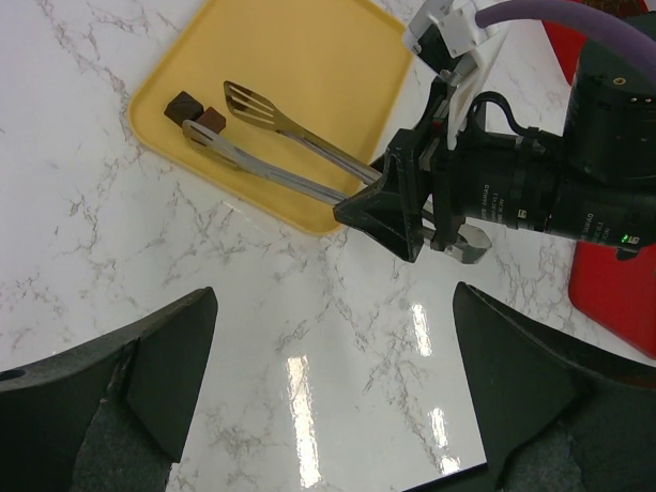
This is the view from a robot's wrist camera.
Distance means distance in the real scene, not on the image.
[INFO] point-to-point distance point (374, 138)–point (186, 133): 198 millimetres.
[INFO] point (484, 95)–point (245, 478) distance: 330 millimetres.
[INFO] depth of point (484, 95): 246 millimetres.
[INFO] point (186, 133) observed depth: 375 millimetres.
[INFO] nearer item, point (403, 154) vs point (42, 378): Point (42, 378).
[INFO] 3D dist point (403, 154) to point (153, 104): 258 millimetres.
[INFO] point (374, 138) distance from viewpoint: 461 millimetres.
[INFO] depth reading for point (245, 478): 334 millimetres.
